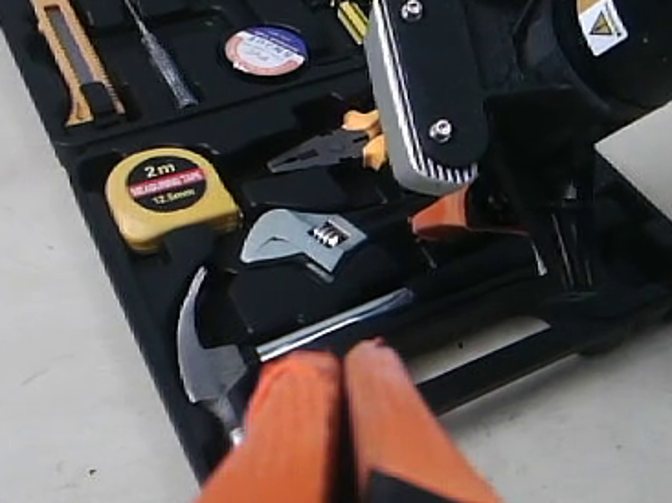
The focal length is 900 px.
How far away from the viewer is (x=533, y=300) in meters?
0.428

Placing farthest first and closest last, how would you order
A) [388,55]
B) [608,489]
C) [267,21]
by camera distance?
[267,21] > [608,489] > [388,55]

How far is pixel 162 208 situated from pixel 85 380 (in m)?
0.088

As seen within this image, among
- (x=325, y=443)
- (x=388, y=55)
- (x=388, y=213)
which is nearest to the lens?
(x=325, y=443)

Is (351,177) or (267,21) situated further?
(267,21)

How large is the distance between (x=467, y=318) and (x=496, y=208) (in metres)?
0.068

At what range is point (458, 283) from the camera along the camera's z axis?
42.5cm

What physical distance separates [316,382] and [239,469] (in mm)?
19

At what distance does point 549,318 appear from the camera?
16.56 inches

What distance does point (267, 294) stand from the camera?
41.7 centimetres

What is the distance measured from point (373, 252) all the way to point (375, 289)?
2.2 cm

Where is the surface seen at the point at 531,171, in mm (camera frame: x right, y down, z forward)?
(77, -31, 354)

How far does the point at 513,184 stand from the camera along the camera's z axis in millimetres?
354

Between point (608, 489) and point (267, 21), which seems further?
point (267, 21)

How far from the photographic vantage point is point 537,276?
430mm

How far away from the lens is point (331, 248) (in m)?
0.434

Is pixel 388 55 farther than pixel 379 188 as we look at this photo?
No

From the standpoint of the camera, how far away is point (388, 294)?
0.421 m

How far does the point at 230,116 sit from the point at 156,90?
0.054 m

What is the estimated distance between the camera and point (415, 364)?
419mm

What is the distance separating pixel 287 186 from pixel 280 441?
37.4cm

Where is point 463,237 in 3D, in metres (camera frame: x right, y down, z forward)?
(0.062, -0.007, 0.442)

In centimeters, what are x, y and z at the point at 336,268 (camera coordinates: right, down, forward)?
(0.0, 0.8, 42.8)
